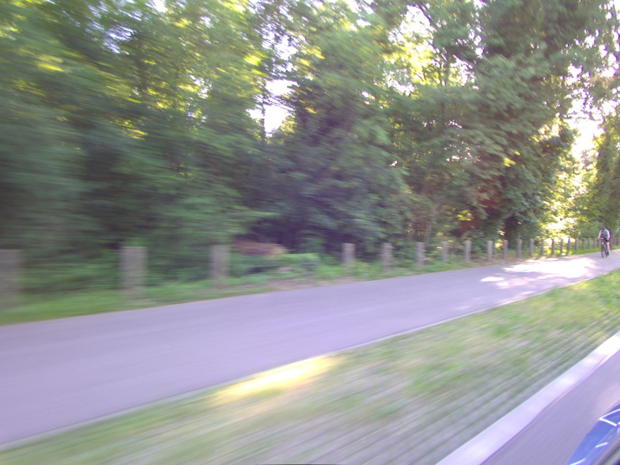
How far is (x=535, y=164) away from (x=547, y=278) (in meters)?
7.90

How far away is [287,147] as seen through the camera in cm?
1383

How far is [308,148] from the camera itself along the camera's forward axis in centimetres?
1174

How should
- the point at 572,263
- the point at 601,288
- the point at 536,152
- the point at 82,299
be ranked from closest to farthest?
1. the point at 82,299
2. the point at 601,288
3. the point at 572,263
4. the point at 536,152

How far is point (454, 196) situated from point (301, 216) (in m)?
6.45

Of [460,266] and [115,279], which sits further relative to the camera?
[460,266]

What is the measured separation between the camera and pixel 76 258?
867 cm

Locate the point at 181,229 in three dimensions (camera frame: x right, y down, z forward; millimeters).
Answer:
(-2510, -58, 7452)

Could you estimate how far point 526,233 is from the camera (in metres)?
21.0

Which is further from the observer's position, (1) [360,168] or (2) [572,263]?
(2) [572,263]

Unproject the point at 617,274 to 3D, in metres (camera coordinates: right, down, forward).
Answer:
(9.85, 1.28, 12.53)

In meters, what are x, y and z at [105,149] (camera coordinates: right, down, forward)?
(-4.25, -1.67, 7.92)

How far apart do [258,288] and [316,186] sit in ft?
14.0

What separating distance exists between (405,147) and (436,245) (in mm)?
3729

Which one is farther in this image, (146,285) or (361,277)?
(361,277)

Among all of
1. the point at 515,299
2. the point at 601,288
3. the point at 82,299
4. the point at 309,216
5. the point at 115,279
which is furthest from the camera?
the point at 309,216

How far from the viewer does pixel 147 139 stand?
31.7ft

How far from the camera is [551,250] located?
21.1 metres

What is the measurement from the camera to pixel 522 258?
17.2 m

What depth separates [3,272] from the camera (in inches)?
251

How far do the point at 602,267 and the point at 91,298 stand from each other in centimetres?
1721

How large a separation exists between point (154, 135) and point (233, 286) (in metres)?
4.78

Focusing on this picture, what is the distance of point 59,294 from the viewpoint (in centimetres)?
638
